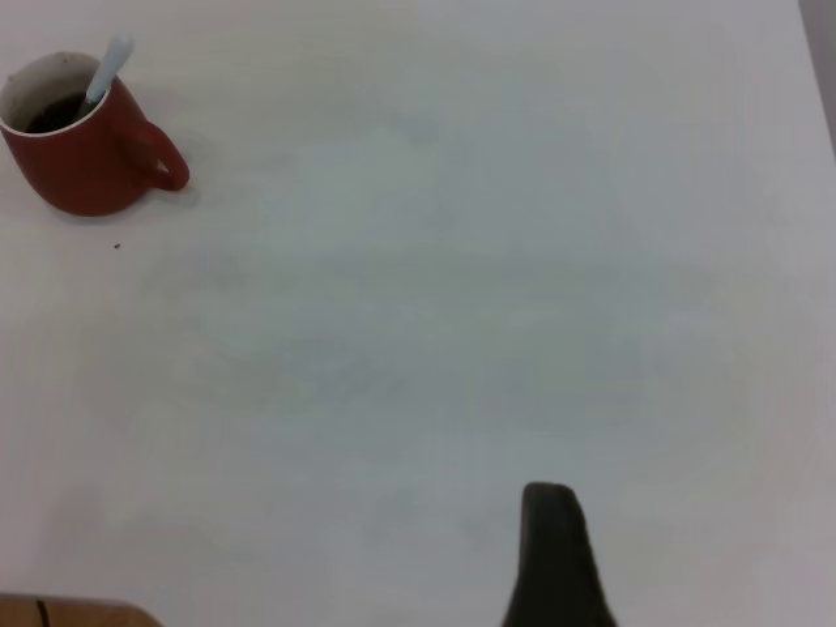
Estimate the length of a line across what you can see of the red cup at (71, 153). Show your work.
Actual span ≈ 9.6 cm
Opposite edges: (32, 186), (134, 100)
Span in the image = √((134 - 32)² + (186 - 100)²) = 133 px
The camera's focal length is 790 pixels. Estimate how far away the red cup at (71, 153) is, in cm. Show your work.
Distance = focal length · actual span / span in the image = 790 · 9.6 / 133 = 57.0 cm
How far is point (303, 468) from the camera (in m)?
0.493
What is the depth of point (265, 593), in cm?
45.8
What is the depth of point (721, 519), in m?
0.471
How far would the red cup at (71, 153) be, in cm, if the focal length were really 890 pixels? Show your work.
Distance = focal length · actual span / span in the image = 890 · 9.6 / 133 = 64.2 cm
